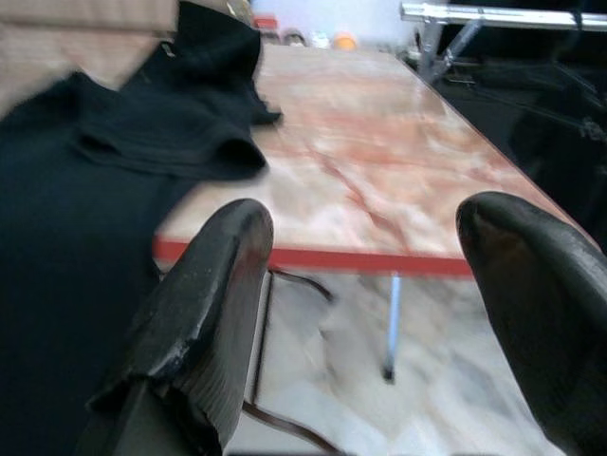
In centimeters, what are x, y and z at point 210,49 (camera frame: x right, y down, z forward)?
(-9.5, -17.5, 38.5)

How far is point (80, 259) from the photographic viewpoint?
0.656 ft

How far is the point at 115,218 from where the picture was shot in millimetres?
211

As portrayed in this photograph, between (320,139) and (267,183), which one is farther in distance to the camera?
(320,139)

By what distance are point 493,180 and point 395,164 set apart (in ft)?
0.249

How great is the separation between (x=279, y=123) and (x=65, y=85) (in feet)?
0.608

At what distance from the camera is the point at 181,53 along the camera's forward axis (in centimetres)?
39.8

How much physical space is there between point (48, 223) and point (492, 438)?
3.324 feet

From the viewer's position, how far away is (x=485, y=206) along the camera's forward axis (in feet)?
0.296

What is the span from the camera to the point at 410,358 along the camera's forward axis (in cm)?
107.9

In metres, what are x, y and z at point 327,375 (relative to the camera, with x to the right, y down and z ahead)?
(0.061, 0.401, 1.012)

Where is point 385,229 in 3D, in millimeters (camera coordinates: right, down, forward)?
(48, 3, 229)

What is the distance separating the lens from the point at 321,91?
521 mm

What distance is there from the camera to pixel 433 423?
2.970 feet

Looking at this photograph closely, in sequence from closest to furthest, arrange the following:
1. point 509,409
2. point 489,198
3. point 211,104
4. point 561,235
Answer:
point 561,235
point 489,198
point 211,104
point 509,409

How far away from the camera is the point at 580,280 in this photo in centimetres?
6.1

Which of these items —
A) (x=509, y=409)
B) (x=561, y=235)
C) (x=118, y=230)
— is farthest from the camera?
(x=509, y=409)

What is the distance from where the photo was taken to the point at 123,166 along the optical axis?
0.248 metres

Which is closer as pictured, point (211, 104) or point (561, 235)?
point (561, 235)

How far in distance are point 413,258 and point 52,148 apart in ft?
0.823

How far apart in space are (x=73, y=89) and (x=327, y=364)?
3.016 feet

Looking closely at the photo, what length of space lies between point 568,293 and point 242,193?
0.695ft

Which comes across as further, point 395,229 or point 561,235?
point 395,229
